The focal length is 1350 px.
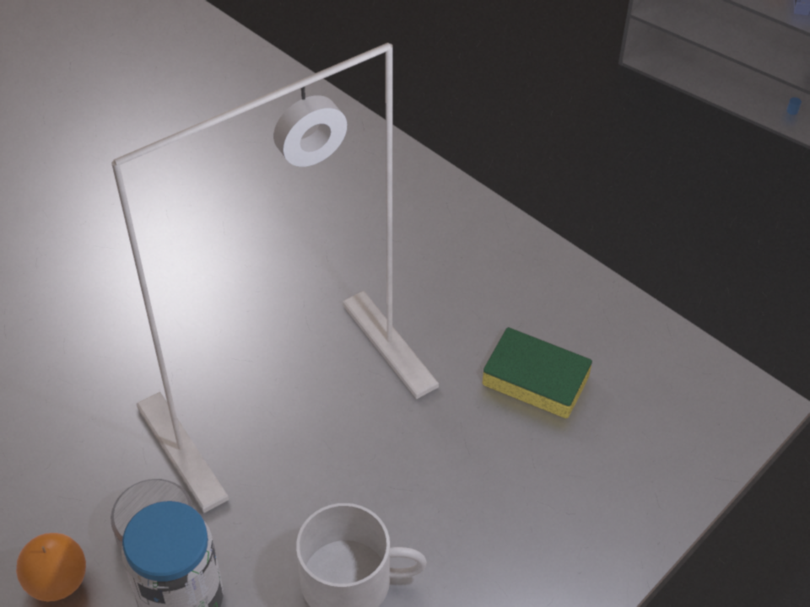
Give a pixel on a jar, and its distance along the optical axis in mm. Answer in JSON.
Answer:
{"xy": [171, 557], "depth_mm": 1258}

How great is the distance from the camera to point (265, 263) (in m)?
1.649

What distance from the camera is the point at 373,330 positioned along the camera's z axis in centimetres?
157.1

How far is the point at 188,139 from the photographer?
1779 millimetres

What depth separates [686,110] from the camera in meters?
2.812

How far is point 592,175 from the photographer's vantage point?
106.10 inches

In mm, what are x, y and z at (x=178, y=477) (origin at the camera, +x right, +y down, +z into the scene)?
(-245, 189, 1462)

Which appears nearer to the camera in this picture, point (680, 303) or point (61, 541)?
point (61, 541)

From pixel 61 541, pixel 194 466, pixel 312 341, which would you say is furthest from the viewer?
pixel 312 341

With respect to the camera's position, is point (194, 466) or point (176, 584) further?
point (194, 466)

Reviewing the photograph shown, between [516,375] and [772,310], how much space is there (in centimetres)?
112.4

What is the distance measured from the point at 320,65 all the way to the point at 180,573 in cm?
180.4

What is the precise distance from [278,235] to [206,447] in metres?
0.315

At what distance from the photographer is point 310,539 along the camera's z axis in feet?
4.504

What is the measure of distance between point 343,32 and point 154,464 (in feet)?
5.506

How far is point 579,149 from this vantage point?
2.740 meters

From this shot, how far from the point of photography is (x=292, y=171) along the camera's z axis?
1.745 meters

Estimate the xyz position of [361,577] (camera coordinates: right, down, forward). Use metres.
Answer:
(-0.045, 0.281, 1.386)
